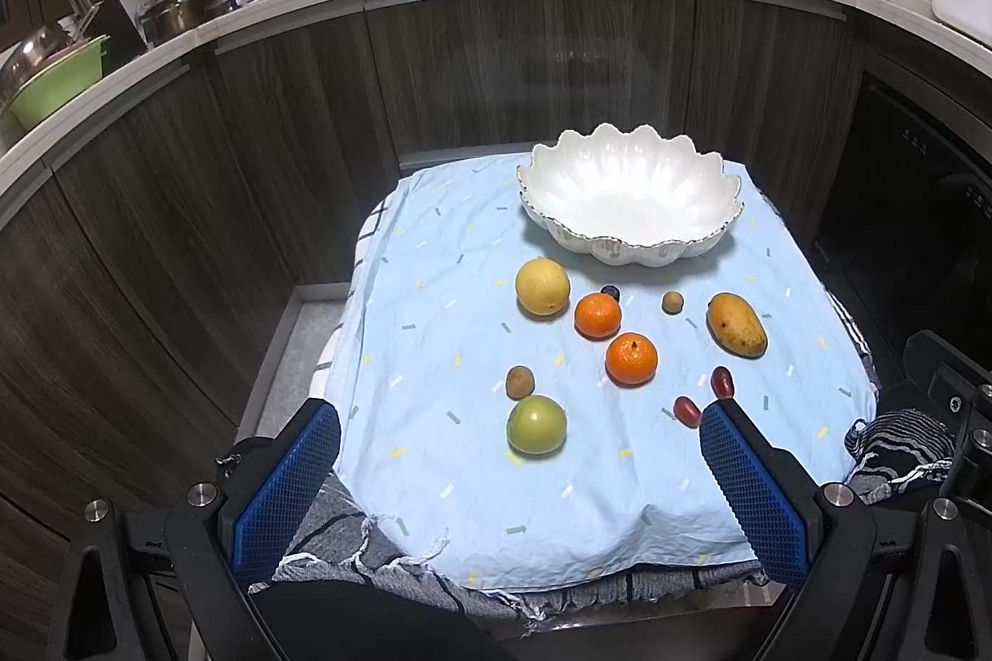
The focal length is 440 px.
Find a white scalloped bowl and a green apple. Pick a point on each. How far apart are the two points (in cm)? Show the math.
White scalloped bowl: pixel (623, 198), depth: about 59.7 cm
Green apple: pixel (535, 428), depth: about 32.1 cm
Offset in the image plane: about 25.9 cm
Depth offset = 59.7 - 32.1 = 27.6 cm
Total distance = sqrt(offset in the image plane^2 + depth offset^2) = sqrt(25.9^2 + 27.6^2) = 37.8 cm
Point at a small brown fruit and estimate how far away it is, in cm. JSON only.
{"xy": [519, 383], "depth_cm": 37.6}
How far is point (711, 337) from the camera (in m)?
0.416
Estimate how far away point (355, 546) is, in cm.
25.3
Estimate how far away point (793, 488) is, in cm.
6.7
